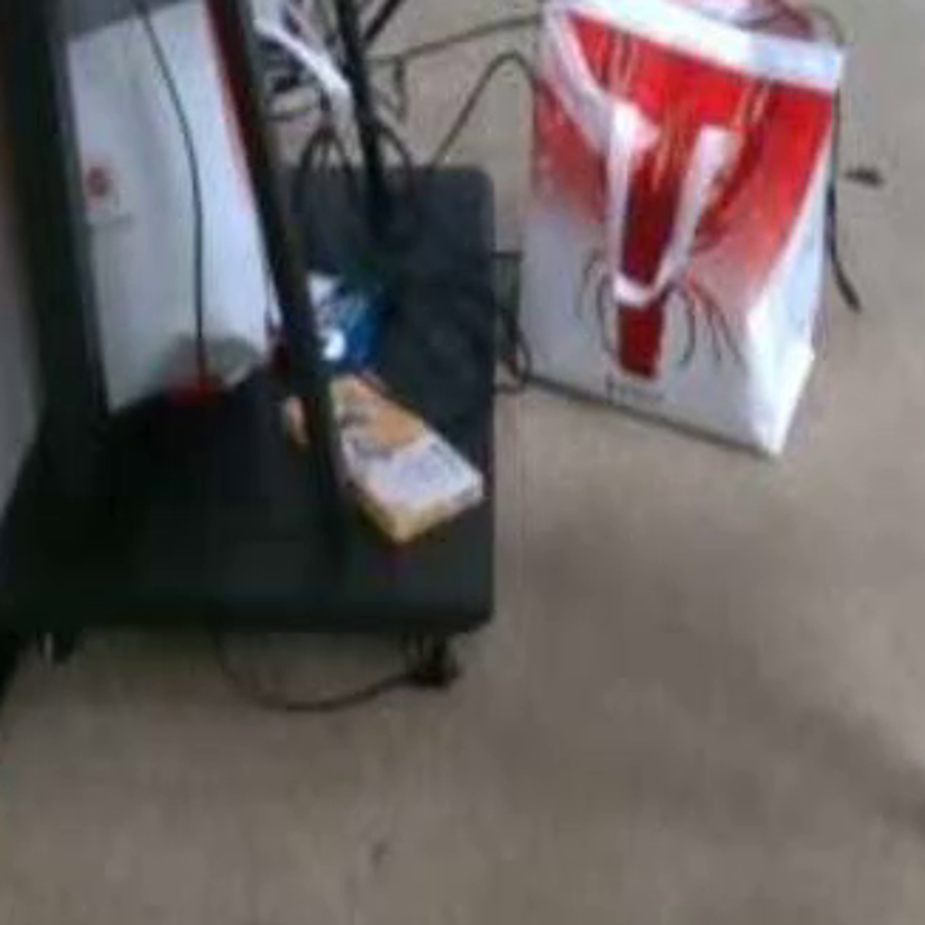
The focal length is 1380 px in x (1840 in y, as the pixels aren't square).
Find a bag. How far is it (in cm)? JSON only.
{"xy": [682, 89], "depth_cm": 129.2}
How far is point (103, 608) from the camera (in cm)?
112.4
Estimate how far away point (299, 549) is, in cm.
115.3
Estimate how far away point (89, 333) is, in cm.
108.3
